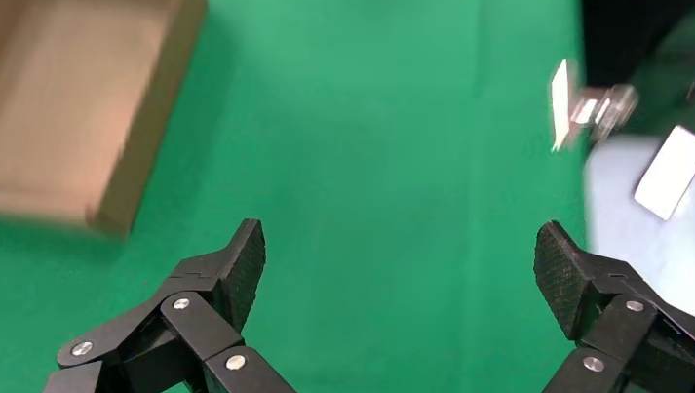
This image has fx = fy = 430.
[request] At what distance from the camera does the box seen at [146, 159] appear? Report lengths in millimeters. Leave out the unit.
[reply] 356
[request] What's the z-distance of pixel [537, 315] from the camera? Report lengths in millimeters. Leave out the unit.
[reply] 316
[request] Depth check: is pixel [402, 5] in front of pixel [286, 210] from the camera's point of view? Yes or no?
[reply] No
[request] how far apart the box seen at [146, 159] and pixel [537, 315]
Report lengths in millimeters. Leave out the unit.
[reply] 335
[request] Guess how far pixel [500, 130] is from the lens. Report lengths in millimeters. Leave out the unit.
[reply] 366
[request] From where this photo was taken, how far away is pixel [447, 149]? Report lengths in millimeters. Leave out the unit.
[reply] 361
